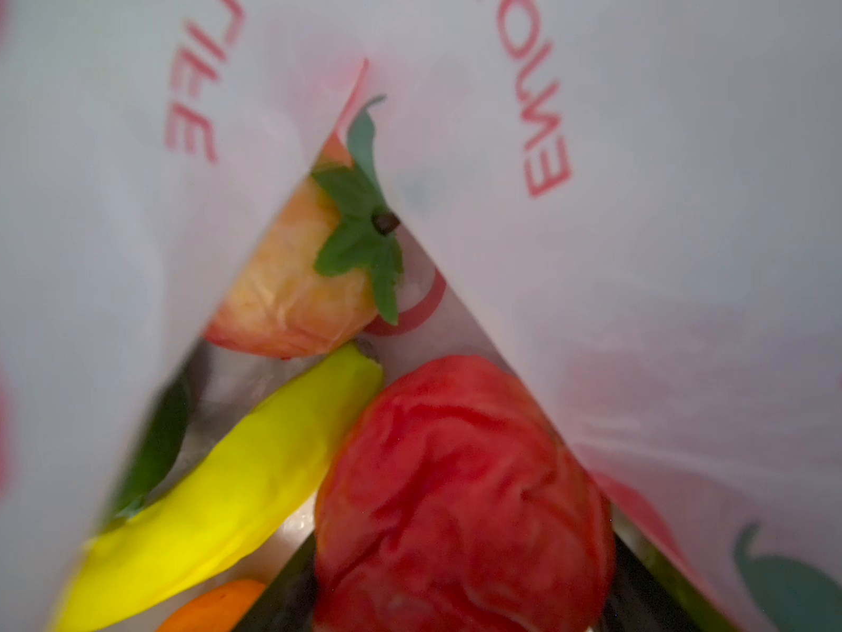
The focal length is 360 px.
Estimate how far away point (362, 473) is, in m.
0.07
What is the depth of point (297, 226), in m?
0.09
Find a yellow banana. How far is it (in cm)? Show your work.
Location: (188, 520)
Endpoints: (192, 469), (255, 549)
Span in the image = √((255 − 192)² + (549 − 469)²) = 102 px
Physical span ≈ 2.8 cm
Depth = focal length × physical span ÷ span in the image = 360 × 2.8 ÷ 102 = 9.9 cm
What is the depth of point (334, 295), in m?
0.09
